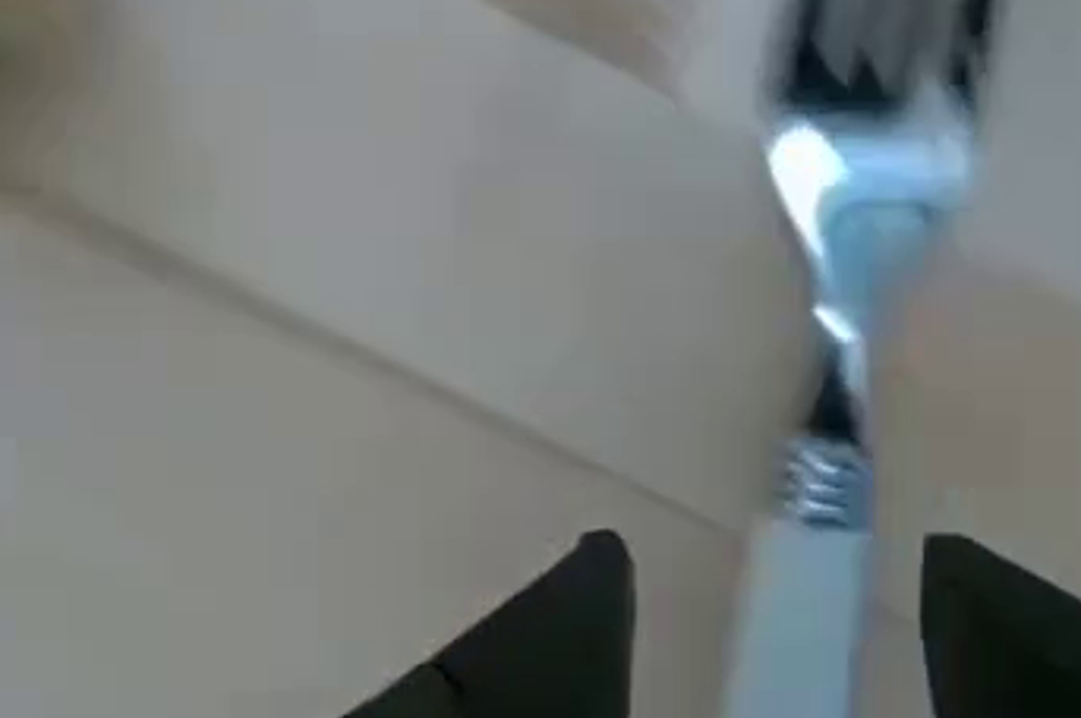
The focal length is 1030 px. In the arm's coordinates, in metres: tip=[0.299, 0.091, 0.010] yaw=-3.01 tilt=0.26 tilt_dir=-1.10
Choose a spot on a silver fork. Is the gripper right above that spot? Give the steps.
Silver fork: pixel (884, 58)
Going straight down, the gripper lands at: (788, 535)
Offset right in the picture ≈ 0.011 m
Offset up in the picture ≈ 0.057 m
Picture right, in the arm's axes = (cos(yaw), sin(yaw)) = (cos(-3.01), sin(-3.01)) = (-0.991, -0.131)
Picture up, in the arm's axes = (-sin(yaw), cos(yaw)) = (0.131, -0.991)
Move = offset right * picture right + offset up * picture up = 0.011 * (-0.991, -0.131) + 0.057 * (0.131, -0.991) = (-0.003, -0.058) m
New position = tip + move = (0.299, 0.091) + (-0.003, -0.058) = (0.296, 0.033) m
Length of the move = sqrt((-0.003)^2 + (-0.058)^2) = 0.058 m
Lined up (within 0.02 m)? 0.058 >= 0.02, so no
